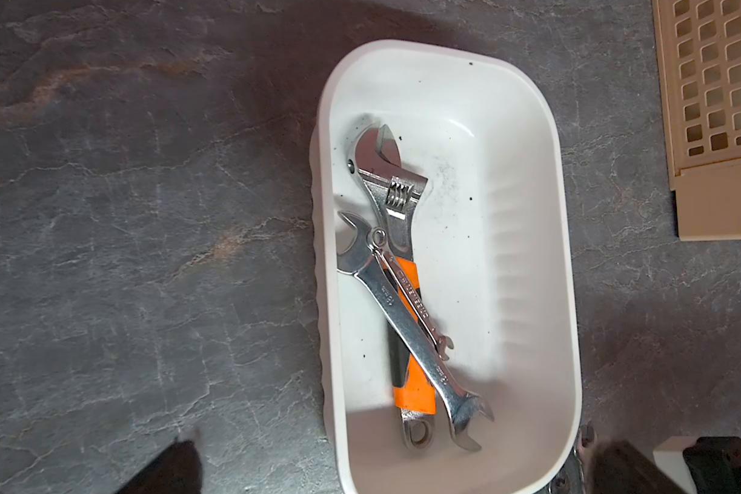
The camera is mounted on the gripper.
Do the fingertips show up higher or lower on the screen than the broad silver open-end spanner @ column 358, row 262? Lower
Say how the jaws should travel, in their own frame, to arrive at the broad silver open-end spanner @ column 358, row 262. Left by 0.023 m, down by 0.044 m, forward by 0.154 m
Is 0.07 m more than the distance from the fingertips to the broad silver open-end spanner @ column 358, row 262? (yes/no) No
